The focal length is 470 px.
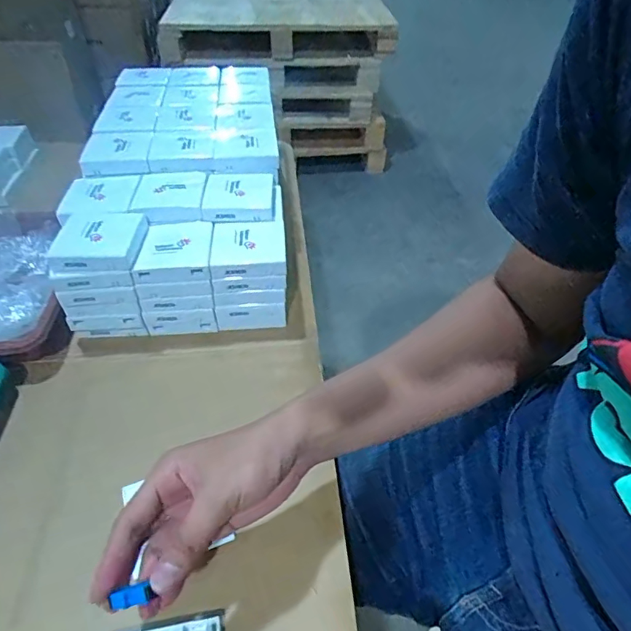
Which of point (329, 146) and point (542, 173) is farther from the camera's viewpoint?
point (329, 146)

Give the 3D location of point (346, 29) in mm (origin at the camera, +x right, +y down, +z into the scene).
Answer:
(142, -1308, 2164)

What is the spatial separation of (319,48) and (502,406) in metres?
2.114

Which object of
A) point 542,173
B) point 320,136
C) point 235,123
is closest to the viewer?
point 542,173

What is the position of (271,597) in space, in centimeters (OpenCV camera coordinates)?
(-3.6, 23.1, 38.9)

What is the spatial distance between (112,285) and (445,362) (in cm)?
36.3

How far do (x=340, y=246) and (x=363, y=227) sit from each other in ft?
0.793

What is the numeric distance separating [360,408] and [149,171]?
1.420ft

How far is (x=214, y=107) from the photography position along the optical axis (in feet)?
2.561

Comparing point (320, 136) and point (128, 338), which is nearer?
point (128, 338)

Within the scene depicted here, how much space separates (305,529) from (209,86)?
2.325ft

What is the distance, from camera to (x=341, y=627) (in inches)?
14.94

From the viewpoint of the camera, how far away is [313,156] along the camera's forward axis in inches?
85.13

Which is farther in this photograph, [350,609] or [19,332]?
[19,332]

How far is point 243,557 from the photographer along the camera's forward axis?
0.412 m

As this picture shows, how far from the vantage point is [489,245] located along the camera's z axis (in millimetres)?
2079

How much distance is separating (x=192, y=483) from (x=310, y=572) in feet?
0.492

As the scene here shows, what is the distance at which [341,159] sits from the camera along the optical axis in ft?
7.607

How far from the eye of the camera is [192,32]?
1.634 m

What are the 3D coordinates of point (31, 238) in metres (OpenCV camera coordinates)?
(-0.385, -0.104, 0.641)

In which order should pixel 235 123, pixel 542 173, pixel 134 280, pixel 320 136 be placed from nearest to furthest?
pixel 542 173, pixel 134 280, pixel 235 123, pixel 320 136

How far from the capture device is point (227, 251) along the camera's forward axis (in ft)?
1.792

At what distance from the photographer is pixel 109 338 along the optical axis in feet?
1.903
